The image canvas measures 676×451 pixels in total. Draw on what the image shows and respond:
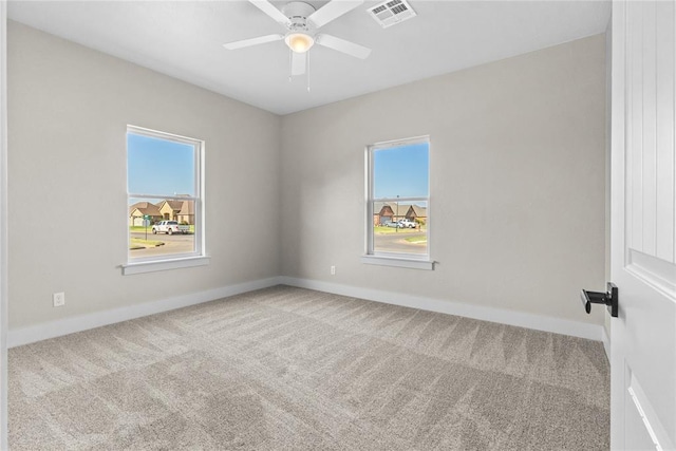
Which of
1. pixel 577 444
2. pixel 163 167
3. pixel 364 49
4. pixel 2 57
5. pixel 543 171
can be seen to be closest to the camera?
pixel 2 57

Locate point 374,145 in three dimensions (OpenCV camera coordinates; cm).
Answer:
(50, -110, 438)

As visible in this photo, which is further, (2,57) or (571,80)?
(571,80)

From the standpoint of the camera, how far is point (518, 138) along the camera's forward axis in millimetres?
3301

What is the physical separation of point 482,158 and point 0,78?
3.70 metres

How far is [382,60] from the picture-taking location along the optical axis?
3.42 m

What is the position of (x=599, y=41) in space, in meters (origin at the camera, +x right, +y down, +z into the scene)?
(2.36, -1.66, 2.89)

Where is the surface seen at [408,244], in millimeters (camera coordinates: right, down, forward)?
(921, 249, 4203)

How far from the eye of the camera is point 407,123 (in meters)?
4.04

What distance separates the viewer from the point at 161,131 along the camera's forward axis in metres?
3.75

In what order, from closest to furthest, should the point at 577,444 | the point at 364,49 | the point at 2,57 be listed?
the point at 2,57 < the point at 577,444 < the point at 364,49

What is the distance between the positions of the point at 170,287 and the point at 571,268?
434cm

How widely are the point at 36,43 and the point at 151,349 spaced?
114 inches

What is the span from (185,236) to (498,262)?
379 centimetres

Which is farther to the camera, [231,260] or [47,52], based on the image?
[231,260]

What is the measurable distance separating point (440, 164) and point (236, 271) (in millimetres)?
3151

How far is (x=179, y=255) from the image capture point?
13.5 ft

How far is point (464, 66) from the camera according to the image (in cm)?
354

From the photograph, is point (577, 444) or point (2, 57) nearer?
point (2, 57)

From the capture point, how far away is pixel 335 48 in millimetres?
2693

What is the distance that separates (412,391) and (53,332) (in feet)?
10.6

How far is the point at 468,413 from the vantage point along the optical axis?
1.85 m

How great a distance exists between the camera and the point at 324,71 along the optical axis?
3.69 meters
